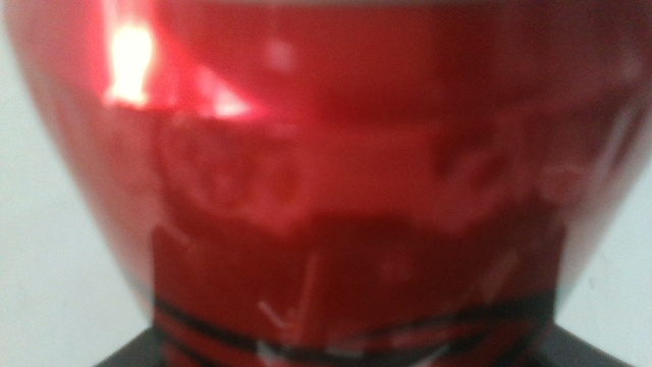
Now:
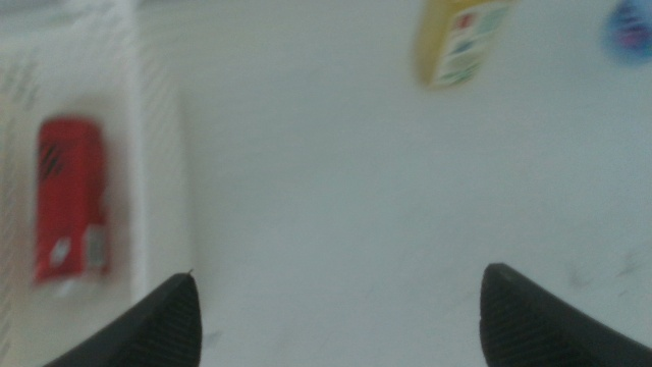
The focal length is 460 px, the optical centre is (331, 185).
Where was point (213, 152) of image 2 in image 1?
out of view
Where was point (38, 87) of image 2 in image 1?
out of view
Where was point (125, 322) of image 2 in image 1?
on the gripper
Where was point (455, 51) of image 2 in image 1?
out of view
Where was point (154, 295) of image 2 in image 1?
on the gripper
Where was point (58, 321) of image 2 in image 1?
out of view
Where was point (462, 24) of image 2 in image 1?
out of view
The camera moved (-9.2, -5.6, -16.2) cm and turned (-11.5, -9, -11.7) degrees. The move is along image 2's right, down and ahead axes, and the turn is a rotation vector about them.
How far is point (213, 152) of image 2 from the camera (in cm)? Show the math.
Match in image 1: out of view, so can't triangulate
Depth ≈ 46.6 cm
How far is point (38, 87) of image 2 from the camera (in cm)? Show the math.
Match in image 1: out of view, so can't triangulate
Depth ≈ 43.4 cm
